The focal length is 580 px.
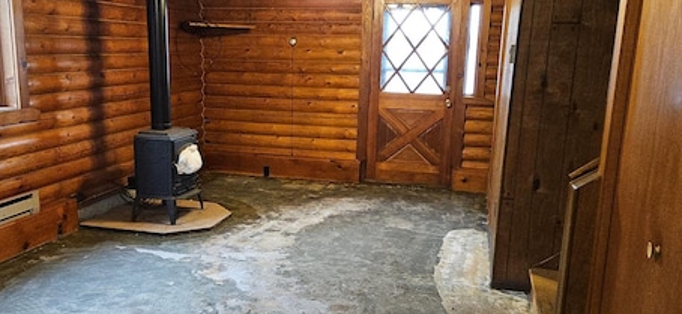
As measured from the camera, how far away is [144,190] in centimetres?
406

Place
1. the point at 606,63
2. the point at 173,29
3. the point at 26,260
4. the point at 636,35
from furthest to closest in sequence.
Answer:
1. the point at 173,29
2. the point at 26,260
3. the point at 606,63
4. the point at 636,35

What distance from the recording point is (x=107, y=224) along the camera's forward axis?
4046 mm

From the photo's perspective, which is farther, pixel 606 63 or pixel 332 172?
pixel 332 172

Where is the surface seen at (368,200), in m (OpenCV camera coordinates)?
(0.24, 0.38, 5.16)

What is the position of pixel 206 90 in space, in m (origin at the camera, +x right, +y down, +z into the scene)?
(-1.40, -0.69, 6.08)

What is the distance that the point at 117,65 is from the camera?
453 centimetres

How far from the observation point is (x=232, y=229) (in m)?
4.17

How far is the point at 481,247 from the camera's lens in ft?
12.9

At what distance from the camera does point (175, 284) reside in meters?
3.15

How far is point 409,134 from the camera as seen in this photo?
574 cm

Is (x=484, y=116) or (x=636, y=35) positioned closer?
(x=636, y=35)

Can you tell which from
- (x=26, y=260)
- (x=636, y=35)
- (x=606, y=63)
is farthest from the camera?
(x=26, y=260)

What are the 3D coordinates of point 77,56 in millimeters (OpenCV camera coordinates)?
(-1844, -703, 4047)

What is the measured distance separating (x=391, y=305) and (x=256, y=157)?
3.36 metres

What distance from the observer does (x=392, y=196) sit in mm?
5336

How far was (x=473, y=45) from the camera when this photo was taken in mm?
5452

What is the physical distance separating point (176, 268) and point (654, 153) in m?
2.74

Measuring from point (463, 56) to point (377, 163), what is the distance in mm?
1315

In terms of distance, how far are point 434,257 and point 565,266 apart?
1827 millimetres

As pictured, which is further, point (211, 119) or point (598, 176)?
point (211, 119)

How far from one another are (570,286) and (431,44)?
3.93 metres

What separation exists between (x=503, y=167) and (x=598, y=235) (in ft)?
4.59
